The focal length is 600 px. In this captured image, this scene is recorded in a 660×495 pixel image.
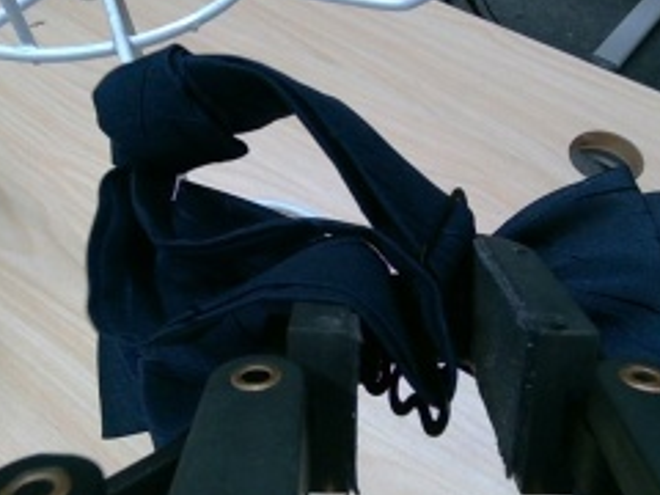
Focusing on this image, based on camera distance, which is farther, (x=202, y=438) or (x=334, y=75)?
(x=334, y=75)

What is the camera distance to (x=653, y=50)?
1.325 m

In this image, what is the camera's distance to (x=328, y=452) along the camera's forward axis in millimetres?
79

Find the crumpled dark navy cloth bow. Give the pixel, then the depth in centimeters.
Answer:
(235, 259), 11.2 centimeters

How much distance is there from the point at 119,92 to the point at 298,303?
49 millimetres

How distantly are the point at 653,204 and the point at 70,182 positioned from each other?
1.253 feet

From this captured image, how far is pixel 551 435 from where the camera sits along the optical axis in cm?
7.5

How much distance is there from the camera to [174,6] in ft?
1.665

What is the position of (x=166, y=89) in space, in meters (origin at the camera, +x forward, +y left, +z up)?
(0.101, 0.027, 0.026)

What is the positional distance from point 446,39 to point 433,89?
0.058 m

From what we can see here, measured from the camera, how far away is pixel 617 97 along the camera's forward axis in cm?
41.5

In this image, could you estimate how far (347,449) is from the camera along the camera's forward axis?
79 millimetres

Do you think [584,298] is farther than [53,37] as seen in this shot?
No

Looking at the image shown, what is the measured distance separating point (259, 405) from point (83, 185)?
1.219 ft

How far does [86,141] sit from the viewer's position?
0.423 meters

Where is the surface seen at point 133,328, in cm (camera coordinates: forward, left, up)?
(11.8, 3.8, -1.6)

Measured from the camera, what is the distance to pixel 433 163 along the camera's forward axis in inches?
15.39

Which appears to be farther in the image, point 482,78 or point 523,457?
point 482,78
